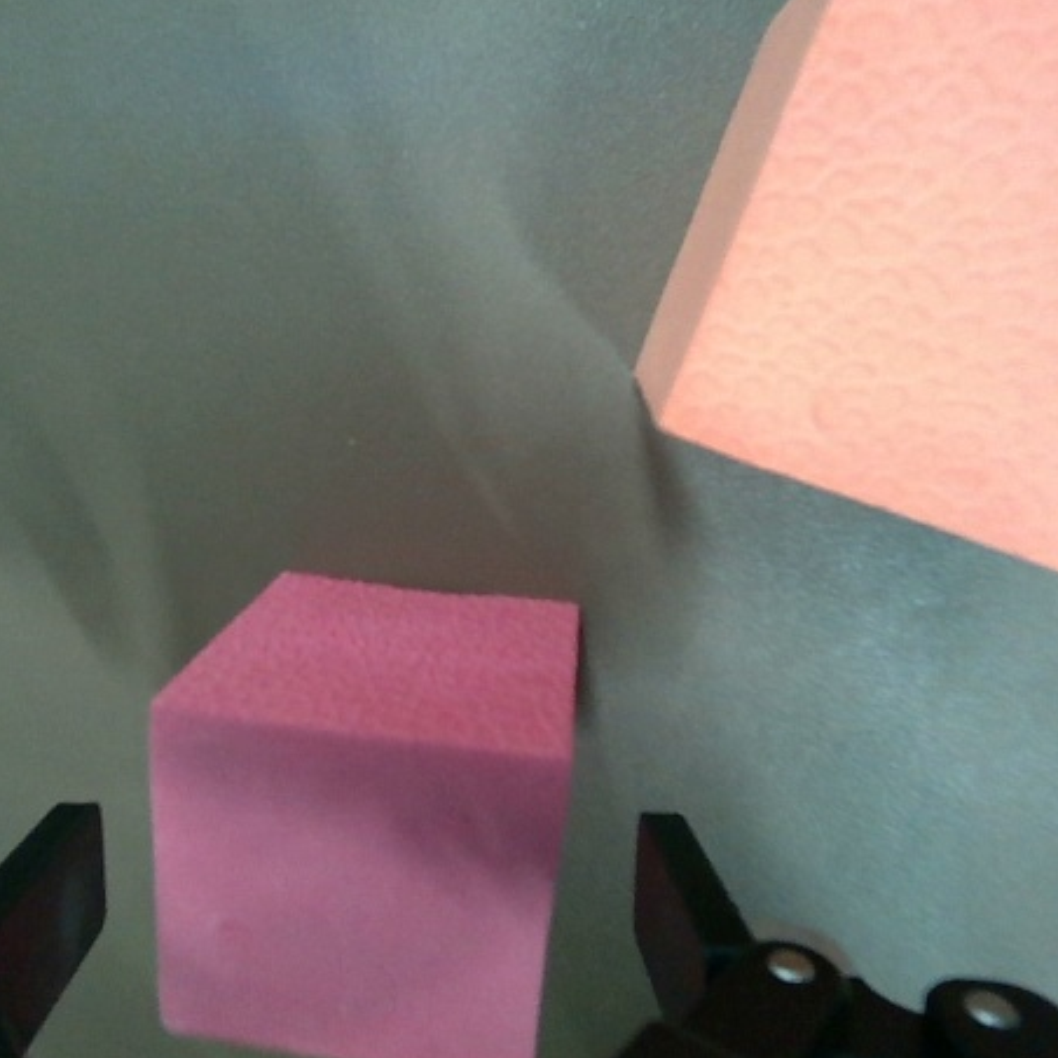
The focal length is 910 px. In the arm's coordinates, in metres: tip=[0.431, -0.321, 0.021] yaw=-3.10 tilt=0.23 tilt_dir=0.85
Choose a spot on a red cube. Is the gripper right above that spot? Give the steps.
Red cube: at (366, 846)
Going straight down, the gripper lands at: (371, 858)
Gap right in the picture ≈ 0.007 m
Gap up in the picture ≈ 0.024 m
Picture right, in the arm's axes = (cos(yaw), sin(yaw)) = (cos(-3.10), sin(-3.10)) = (-0.999, -0.042)
Picture up, in the arm's axes = (-sin(yaw), cos(yaw)) = (0.042, -0.999)
Move = gap right * picture right + gap up * picture up = 0.007 * (-0.999, -0.042) + 0.024 * (0.042, -0.999) = (-0.006, -0.024) m
Goal = tip + move = (0.431, -0.321) + (-0.006, -0.024) = (0.425, -0.345) m
Length of the move = sqrt((-0.006)^2 + (-0.024)^2) = 0.025 m
Lined up (within 0.02 m)? 0.025 >= 0.02, so no
